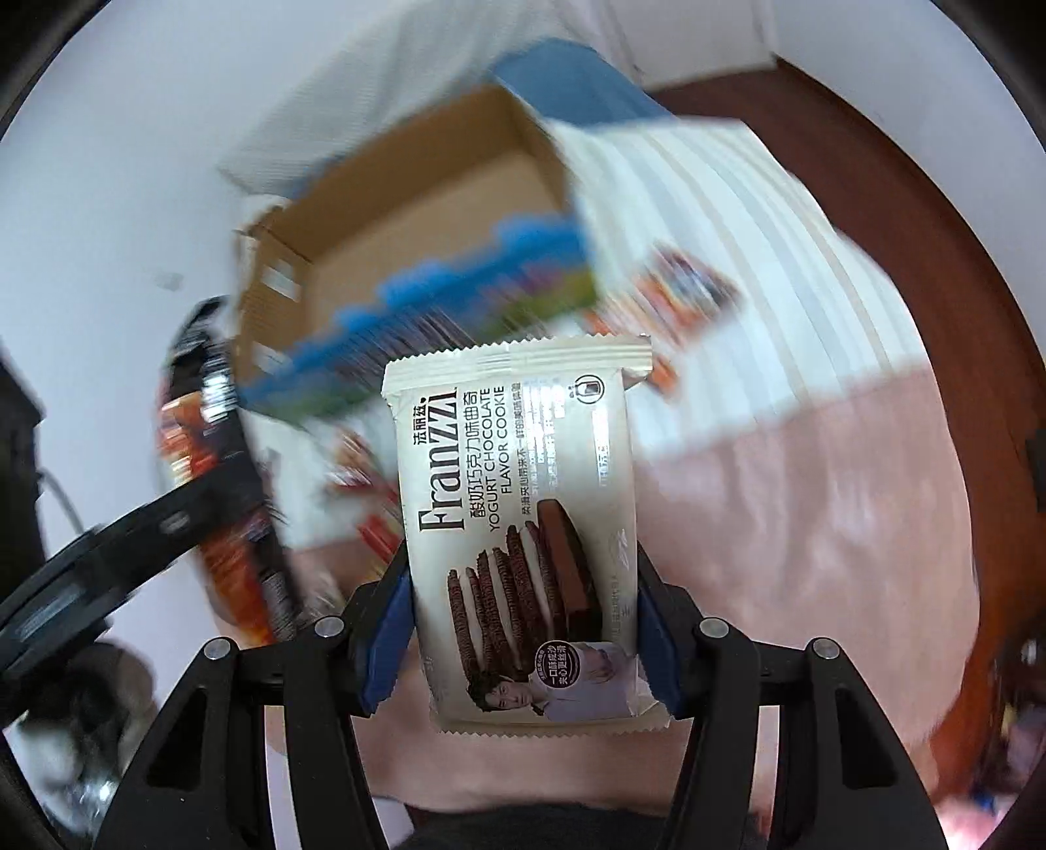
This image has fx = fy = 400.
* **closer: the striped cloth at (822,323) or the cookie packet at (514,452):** the cookie packet
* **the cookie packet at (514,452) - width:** 2 in
